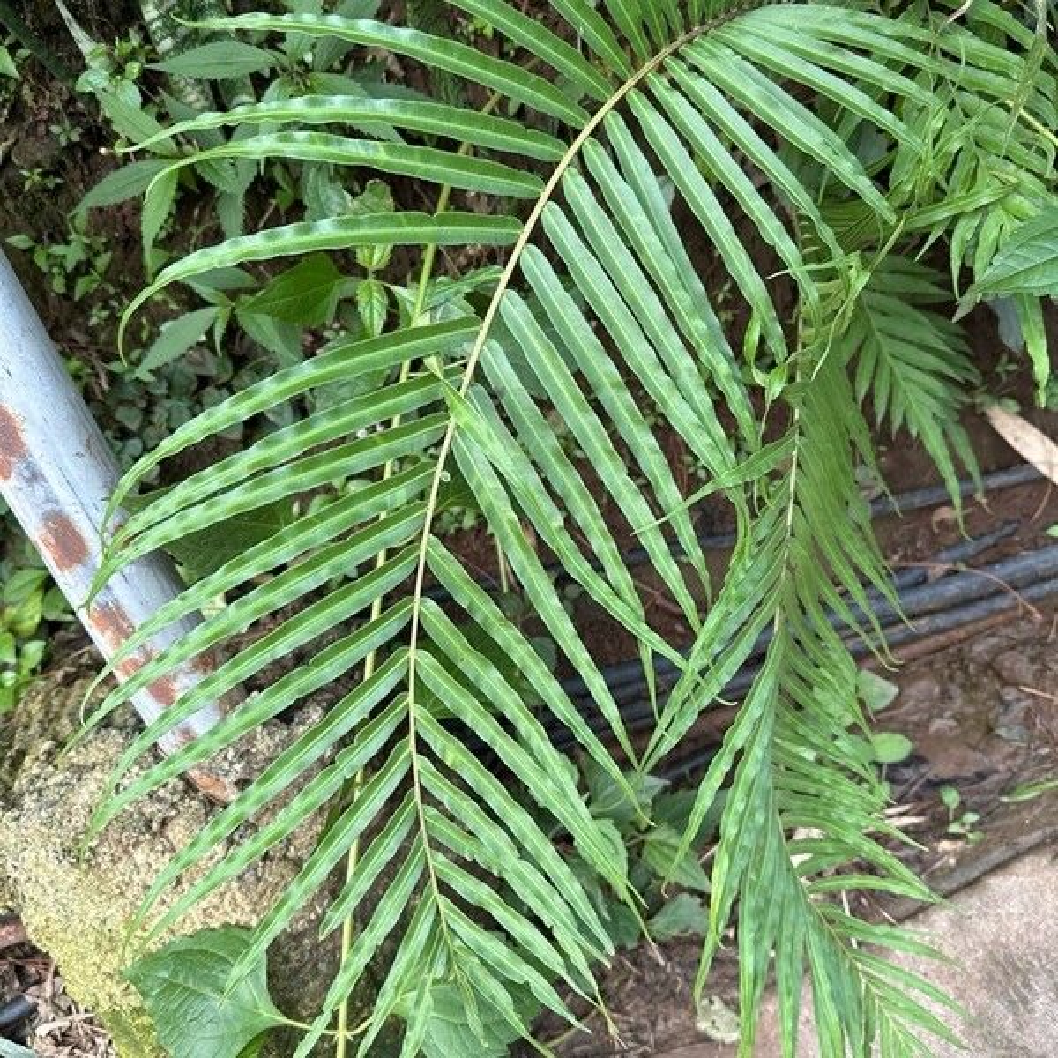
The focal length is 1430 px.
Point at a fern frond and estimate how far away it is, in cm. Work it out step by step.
Position in the image: (912, 362)
Edge pixels: (880, 265), (956, 501)
Size in pixels = √((956 − 880)² + (501 − 265)²) = 248 px
True size ≈ 15.5 cm
Depth = focal length × true size / size in pixels = 1430 × 15.5 / 248 = 89.4 cm
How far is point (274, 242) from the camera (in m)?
0.596
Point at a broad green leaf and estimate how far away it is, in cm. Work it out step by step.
Position in the image: (300, 293)
Edge pixels: (240, 311), (341, 277)
Size in pixels = √((341 − 240)² + (311 − 277)²) = 107 px
True size ≈ 5.4 cm
Depth = focal length × true size / size in pixels = 1430 × 5.4 / 107 = 72.2 cm
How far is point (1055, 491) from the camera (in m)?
1.033
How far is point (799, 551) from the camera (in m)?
0.718
